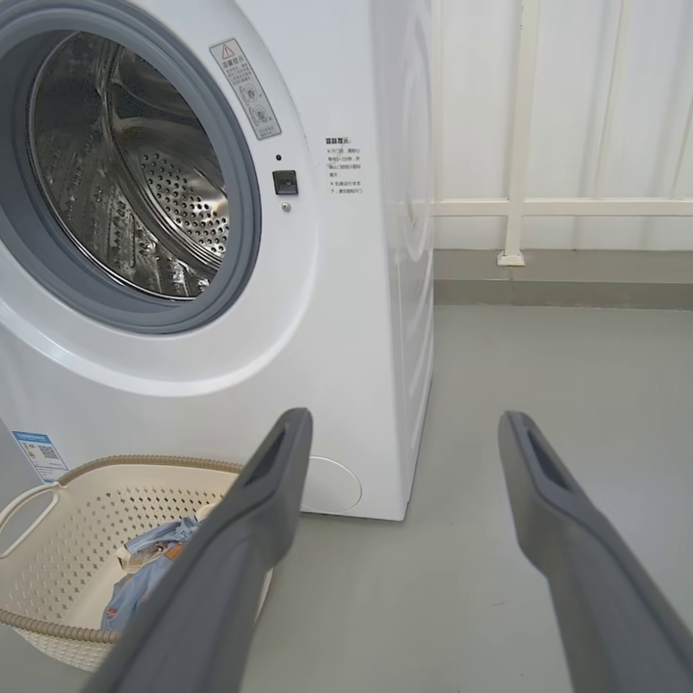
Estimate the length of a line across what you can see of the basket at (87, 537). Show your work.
Physical span ≈ 22.4 cm
Edges: (18, 631), (147, 456)
Span in the image = √((147 − 18)² + (631 − 456)²) = 217 px
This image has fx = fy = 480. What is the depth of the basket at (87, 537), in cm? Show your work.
Depth = focal length × physical span / span in the image = 480 × 22.4 / 217 = 49.5 cm
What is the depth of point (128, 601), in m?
0.468
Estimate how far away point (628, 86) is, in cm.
100.9
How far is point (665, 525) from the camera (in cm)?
60.4
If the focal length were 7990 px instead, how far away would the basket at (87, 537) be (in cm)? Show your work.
Depth = focal length × physical span / span in the image = 7990 × 22.4 / 217 = 824.8 cm
